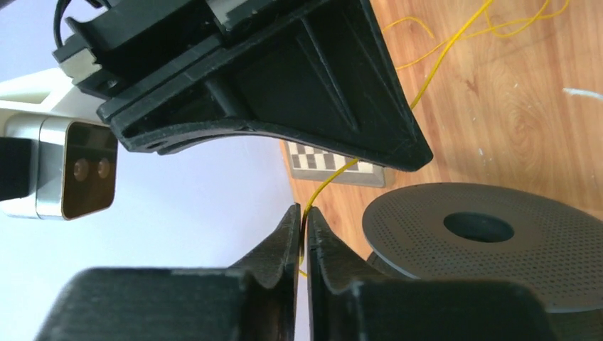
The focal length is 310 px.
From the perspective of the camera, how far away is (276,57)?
11.4 cm

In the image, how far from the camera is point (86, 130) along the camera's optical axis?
12.6 cm

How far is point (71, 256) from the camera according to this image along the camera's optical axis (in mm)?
549

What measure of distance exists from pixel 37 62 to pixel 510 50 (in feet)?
2.41

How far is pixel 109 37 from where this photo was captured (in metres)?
0.09

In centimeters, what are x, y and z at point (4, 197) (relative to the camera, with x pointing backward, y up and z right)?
(-10.9, -0.9, -10.8)

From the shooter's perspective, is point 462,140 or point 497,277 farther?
point 462,140

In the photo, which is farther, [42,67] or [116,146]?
[42,67]

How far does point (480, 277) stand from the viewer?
19.9 centimetres

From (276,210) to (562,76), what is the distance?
592mm

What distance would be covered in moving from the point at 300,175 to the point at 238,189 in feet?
0.51

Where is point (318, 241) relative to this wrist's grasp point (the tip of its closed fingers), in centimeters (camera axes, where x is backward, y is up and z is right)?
(5.4, -0.4, 0.5)

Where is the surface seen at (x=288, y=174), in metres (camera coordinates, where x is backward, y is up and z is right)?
(-0.764, -0.002, -0.046)

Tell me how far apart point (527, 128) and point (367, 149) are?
266mm

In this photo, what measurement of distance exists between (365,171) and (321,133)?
1.224 ft

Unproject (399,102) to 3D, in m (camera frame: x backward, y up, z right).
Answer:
(-0.124, 0.029, 0.037)

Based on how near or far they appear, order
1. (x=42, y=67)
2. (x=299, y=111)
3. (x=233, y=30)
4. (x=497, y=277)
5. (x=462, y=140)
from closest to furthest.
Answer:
(x=233, y=30) < (x=299, y=111) < (x=497, y=277) < (x=462, y=140) < (x=42, y=67)

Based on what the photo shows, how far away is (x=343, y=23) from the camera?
0.12 metres

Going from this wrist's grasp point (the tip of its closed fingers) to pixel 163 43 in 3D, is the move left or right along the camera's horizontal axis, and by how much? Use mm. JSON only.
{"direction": "left", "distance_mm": 45}

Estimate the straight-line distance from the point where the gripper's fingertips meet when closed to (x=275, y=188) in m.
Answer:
0.61

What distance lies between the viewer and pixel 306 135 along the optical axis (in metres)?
0.12

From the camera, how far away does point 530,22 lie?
0.28 metres

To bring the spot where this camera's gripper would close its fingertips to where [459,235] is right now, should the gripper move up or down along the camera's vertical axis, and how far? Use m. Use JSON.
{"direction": "down", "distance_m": 0.038}

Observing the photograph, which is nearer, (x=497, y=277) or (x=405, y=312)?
(x=405, y=312)

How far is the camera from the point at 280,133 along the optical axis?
0.12 metres

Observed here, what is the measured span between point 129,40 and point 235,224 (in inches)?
25.12

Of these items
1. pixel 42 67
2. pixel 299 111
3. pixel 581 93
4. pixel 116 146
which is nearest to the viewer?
pixel 299 111
